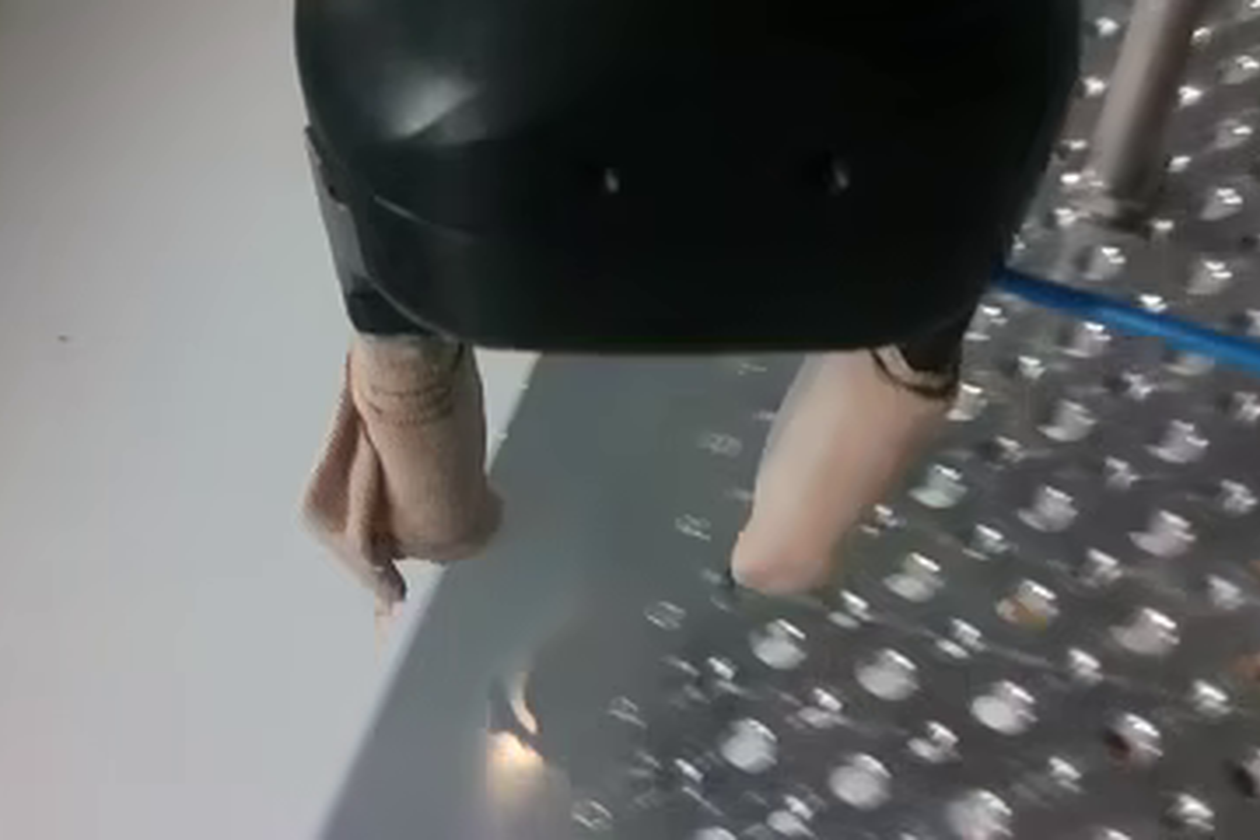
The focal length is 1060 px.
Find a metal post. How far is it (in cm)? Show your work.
Position in the image: (1125, 155)
Edge pixels: (1107, 96), (1171, 113)
Size in pixels = √((1171 − 1107)² + (113 − 96)²) = 66 px
Actual size ≈ 1.3 cm
Distance from the camera = focal length × actual size ÷ size in pixels = 1060 × 1.3 ÷ 66 = 20.9 cm
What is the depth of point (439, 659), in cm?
21.2
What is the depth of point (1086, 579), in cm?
19.4
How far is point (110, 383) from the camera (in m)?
0.270
